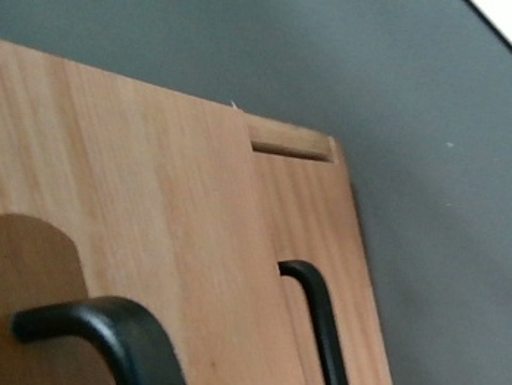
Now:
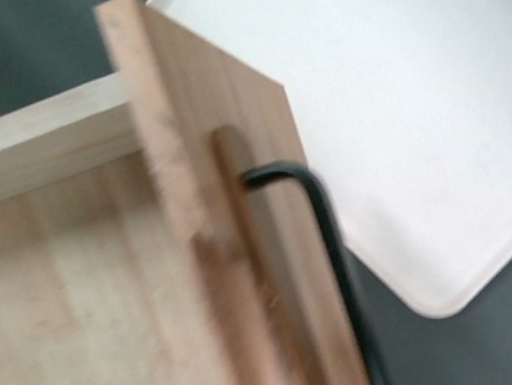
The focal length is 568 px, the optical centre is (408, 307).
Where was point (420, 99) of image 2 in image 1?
out of view
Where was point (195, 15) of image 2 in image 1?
out of view
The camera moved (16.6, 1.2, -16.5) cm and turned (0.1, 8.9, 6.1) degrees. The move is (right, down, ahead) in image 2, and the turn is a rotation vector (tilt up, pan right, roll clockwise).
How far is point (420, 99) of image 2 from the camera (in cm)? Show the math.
Same point in image 1: out of view, so can't triangulate
Estimated depth ≈ 47.1 cm
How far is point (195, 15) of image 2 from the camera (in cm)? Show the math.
Same point in image 1: out of view, so can't triangulate
Estimated depth ≈ 49.0 cm
